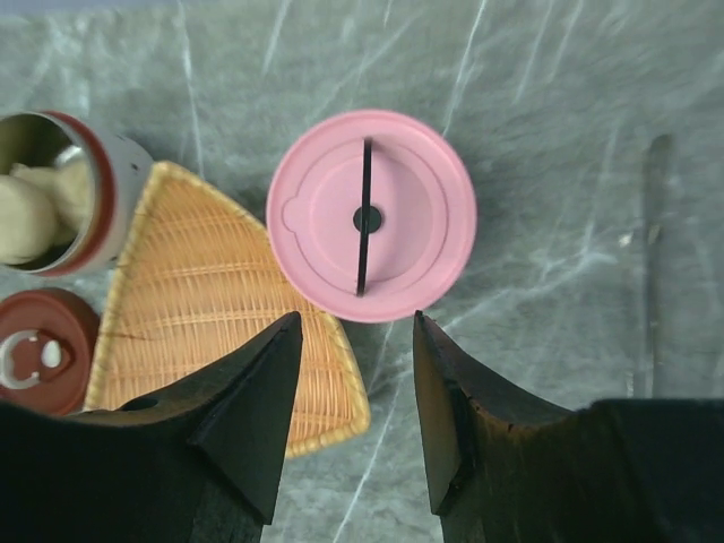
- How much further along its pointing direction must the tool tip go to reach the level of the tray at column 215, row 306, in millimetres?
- 120 mm
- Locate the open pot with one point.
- column 96, row 192
